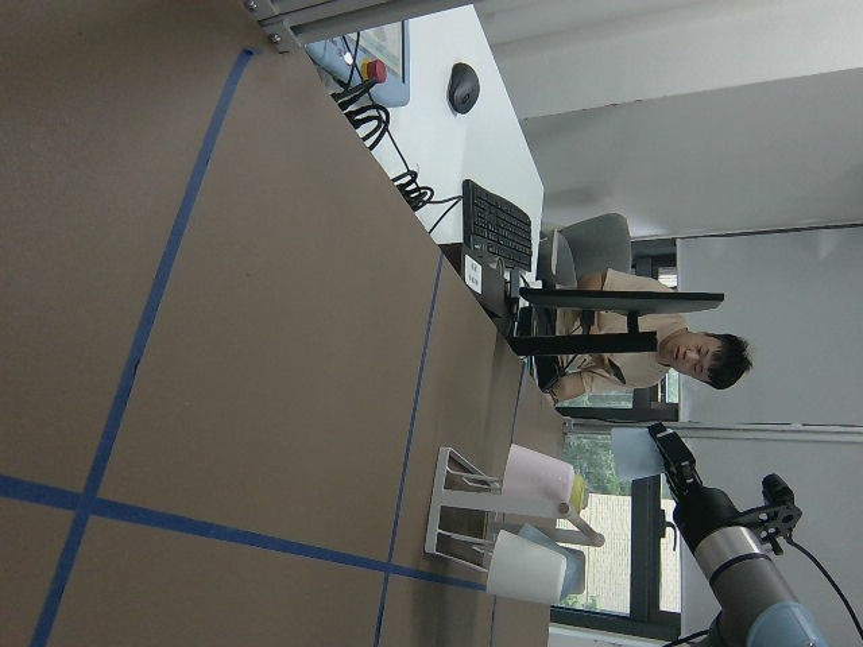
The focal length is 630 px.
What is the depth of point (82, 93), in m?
0.357
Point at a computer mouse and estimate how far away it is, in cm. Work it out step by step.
Pixel: (463, 93)
Endpoints: (459, 112), (468, 65)
Span in pixels = √((468 - 459)² + (112 - 65)²) = 48 px
True span ≈ 8.9 cm
Depth = focal length × true span / span in pixels = 630 × 8.9 / 48 = 116.8 cm
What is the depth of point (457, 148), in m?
1.181
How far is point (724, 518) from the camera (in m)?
0.726
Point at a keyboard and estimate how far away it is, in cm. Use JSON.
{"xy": [495, 223], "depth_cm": 131.6}
